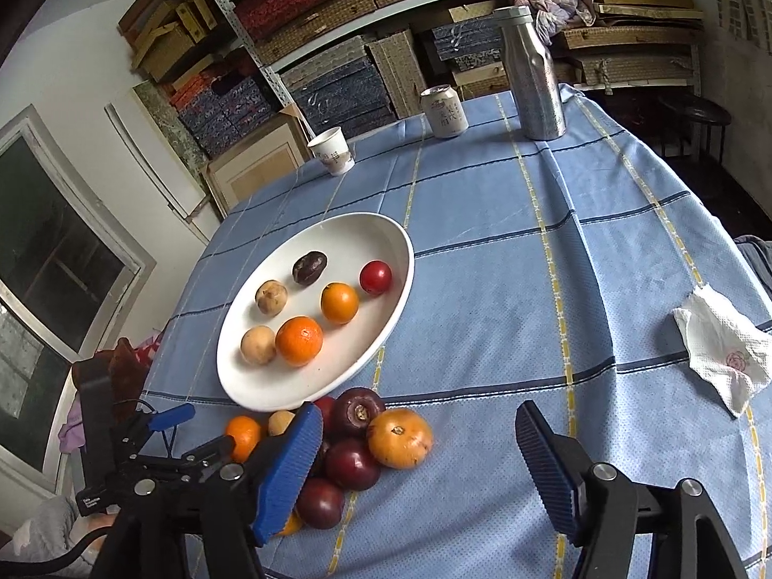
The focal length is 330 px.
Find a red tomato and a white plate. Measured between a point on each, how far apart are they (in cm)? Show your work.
Red tomato: pixel (375, 278), depth ≈ 30.9 cm
White plate: pixel (351, 240), depth ≈ 39.2 cm
Difference in the image plane ≈ 7.3 cm
Depth difference = 39.2 - 30.9 = 8.3 cm
Total distance = √(difference in the image plane² + depth difference²) = √(7.3² + 8.3²) = 11.1 cm
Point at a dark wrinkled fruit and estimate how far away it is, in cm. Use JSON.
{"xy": [310, 267], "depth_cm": 37.2}
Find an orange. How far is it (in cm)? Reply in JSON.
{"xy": [301, 336], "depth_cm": 28.5}
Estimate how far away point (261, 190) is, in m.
0.743
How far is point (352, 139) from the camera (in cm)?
135.5
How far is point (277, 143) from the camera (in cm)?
124.4
